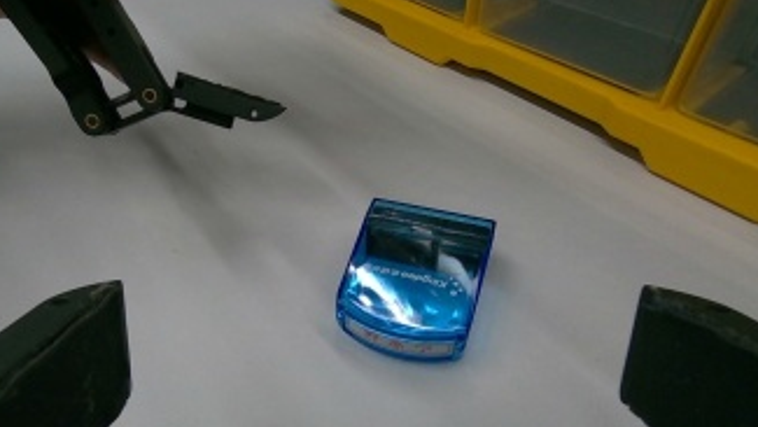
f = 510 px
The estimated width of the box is 2 inches.
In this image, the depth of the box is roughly 7 inches.
